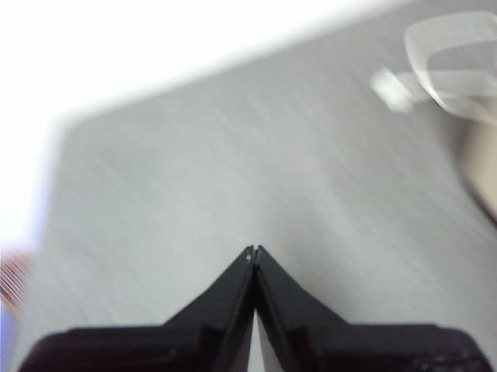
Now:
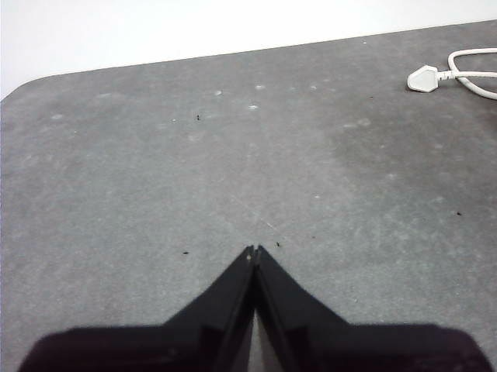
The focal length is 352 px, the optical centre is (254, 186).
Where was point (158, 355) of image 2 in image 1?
on the gripper
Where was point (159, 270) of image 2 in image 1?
hidden
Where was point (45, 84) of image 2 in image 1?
[85, 131]
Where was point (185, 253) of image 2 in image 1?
hidden
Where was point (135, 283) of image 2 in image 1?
hidden
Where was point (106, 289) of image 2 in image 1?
hidden
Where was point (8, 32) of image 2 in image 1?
[42, 96]
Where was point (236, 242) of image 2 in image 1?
hidden
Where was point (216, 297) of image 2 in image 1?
on the gripper
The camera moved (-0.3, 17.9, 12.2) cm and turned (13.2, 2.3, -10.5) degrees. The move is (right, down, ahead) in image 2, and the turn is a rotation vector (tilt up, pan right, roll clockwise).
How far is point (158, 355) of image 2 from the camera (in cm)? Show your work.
In image 1: it moves with the camera, so can't triangulate
Depth by eye ≈ 5.2 cm
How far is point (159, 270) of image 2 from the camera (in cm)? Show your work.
In image 1: hidden, so can't triangulate
Depth by eye ≈ 26.9 cm
